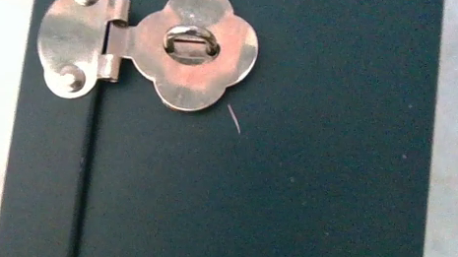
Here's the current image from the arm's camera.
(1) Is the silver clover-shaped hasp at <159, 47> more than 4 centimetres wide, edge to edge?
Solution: No.
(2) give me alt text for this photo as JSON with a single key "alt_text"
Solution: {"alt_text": "Close-up of a shiny clover-shaped metal hasp on a dark green surface"}
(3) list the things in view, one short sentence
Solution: A dark green box-like surface, a shiny metal hasp with a loop through it, and a pale strip of background on the right.
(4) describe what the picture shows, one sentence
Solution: A close-up of a dark green surface, likely a box, with a shiny metal hasp whose clover-shaped plate sits over a small loop, and a thin pale scratch nearby.
